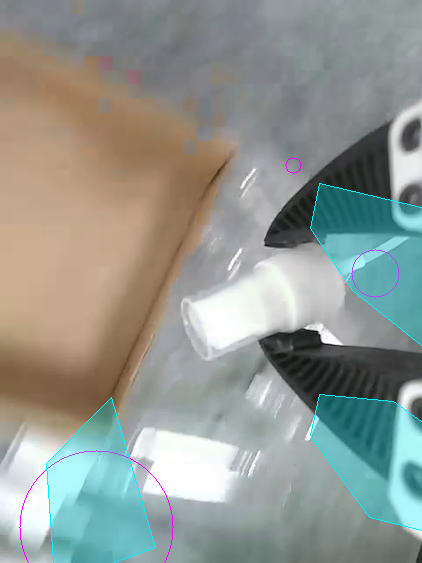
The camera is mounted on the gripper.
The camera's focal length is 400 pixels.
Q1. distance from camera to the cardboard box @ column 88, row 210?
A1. 235 millimeters

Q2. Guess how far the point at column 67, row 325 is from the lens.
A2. 231 millimeters

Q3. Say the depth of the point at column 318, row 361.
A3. 103 millimeters

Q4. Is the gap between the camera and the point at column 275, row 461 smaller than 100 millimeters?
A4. No

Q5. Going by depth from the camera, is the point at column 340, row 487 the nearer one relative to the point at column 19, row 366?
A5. No

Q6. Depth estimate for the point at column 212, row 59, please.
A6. 252 millimeters

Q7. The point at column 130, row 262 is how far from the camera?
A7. 240 millimeters

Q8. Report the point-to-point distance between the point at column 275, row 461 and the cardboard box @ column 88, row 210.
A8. 194 millimeters

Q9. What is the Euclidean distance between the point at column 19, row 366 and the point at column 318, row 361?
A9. 184 millimeters

